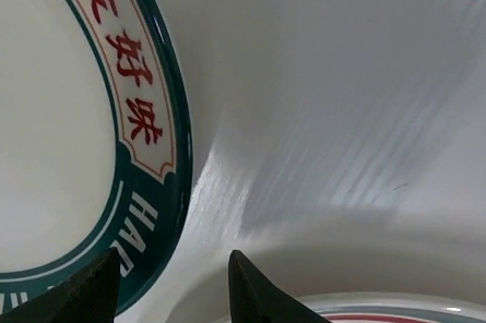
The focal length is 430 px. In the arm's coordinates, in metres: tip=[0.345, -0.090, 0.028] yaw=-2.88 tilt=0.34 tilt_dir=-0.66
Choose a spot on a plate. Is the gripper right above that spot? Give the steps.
Plate: pixel (11, 122)
Where the gripper would land: (173, 259)
Error right in the picture ≈ -0.057 m
Error up in the picture ≈ 0.042 m
Picture right, in the arm's axes = (cos(yaw), sin(yaw)) = (cos(-2.88), sin(-2.88)) = (-0.966, -0.259)
Picture up, in the arm's axes = (-sin(yaw), cos(yaw)) = (0.259, -0.966)
Move = error right * picture right + error up * picture up = -0.057 * (-0.966, -0.259) + 0.042 * (0.259, -0.966) = (0.066, -0.026) m
Target = tip + move = (0.345, -0.090) + (0.066, -0.026) = (0.411, -0.116) m
Length of the move = sqrt(0.066^2 + (-0.026)^2) = 0.071 m
Lined up (within 0.02 m)? 0.071 >= 0.02, so no
